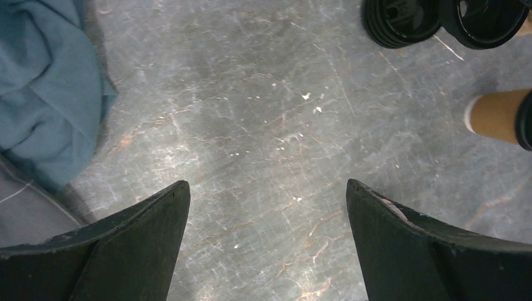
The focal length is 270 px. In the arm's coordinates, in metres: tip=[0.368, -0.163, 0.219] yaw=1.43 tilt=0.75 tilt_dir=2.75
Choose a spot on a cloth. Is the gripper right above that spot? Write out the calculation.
Cloth: pixel (58, 95)
Going straight down, the gripper lands at: (232, 140)
Error right in the image ~ -0.169 m
Error up in the image ~ 0.055 m
Image right, in the arm's axes = (cos(yaw), sin(yaw)) = (cos(1.43), sin(1.43)) = (0.140, 0.990)
Image up, in the arm's axes = (-sin(yaw), cos(yaw)) = (-0.990, 0.140)
Move = error right * image right + error up * image up = -0.169 * (0.140, 0.990) + 0.055 * (-0.990, 0.140) = (-0.078, -0.160) m
Goal = tip + move = (0.368, -0.163) + (-0.078, -0.160) = (0.290, -0.323) m
Distance to move = sqrt((-0.078)**2 + (-0.160)**2) = 0.178 m
Lined up (within 0.02 m)? 0.178 >= 0.02, so no
